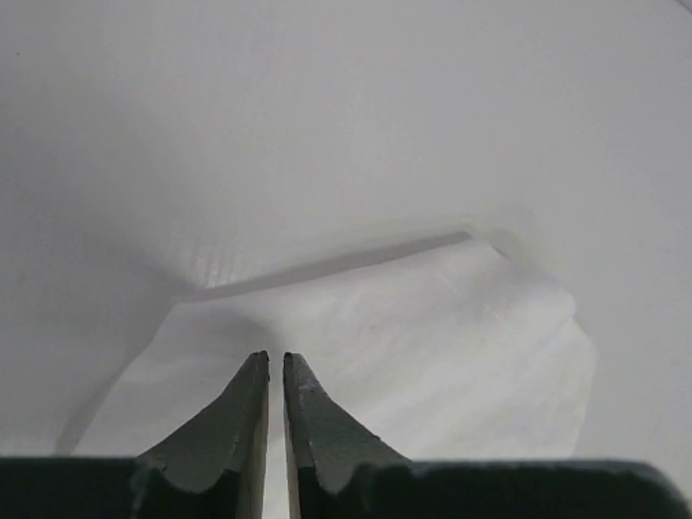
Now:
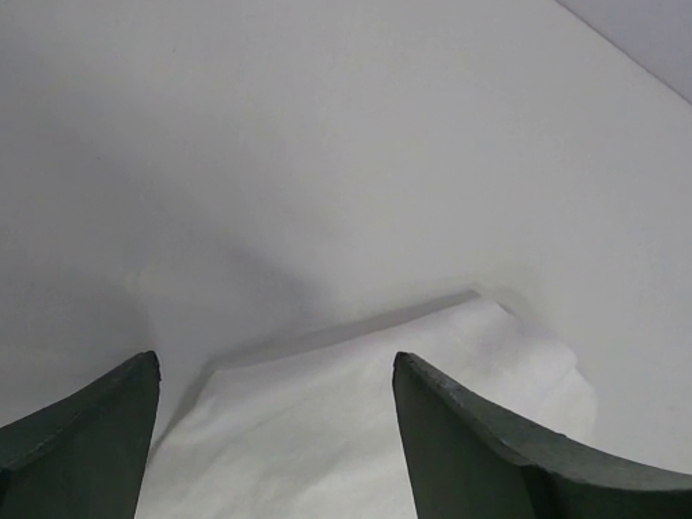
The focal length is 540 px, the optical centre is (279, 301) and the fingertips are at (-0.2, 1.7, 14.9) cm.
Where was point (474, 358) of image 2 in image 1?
[464, 301]
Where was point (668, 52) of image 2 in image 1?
out of view
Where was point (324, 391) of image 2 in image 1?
[297, 331]
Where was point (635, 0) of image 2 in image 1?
out of view
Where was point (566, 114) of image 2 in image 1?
[567, 35]
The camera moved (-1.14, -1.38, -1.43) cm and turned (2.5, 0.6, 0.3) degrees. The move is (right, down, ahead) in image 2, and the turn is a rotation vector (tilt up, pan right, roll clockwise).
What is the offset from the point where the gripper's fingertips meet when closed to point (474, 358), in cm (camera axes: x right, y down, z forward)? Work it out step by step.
In image 1: (464, 301)
Lens distortion: small
Without the rotation = (464, 301) rotated by (-2.5, -0.6, -0.3) degrees = (458, 324)
Shift in y = 324 - 358 = -34 px
Pixels from centre = 324 - 301 = 23 px
Depth = (focal length × move down - pixels from centre × move ahead) / shift = (540 × (-1.38) - 23 × (-1.43)) / (-34) = (-745.2 - (-32.89)) / (-34) = -712.31 / (-34) = 21.0 cm
Right of the camera = (x - centre x) × depth / focal length = (474 - 279) × 21.0 / 540 = 7.6 cm
Down from the camera = (y - centre y) × depth / focal length = (358 - 301) × 21.0 / 540 = 2.2 cm
Offset = (right, down, depth) - fingertips = (7.6, 2.2, 21.0) - (-0.2, 1.7, 14.9) = (7.8, 0.5, 6.1) cm
Between the fingers? no
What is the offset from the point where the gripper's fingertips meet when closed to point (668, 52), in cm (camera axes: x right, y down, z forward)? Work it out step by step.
In image 1: out of view, so can't triangulate
Depth ≈ 21.6 cm
Right of the camera ≈ 15.8 cm
Down from the camera ≈ -10.1 cm
Offset = (right, down, depth) - fingertips = (15.8, -10.1, 21.6) - (-0.2, 1.7, 14.9) = (16.0, -11.8, 6.7) cm
Between the fingers? no
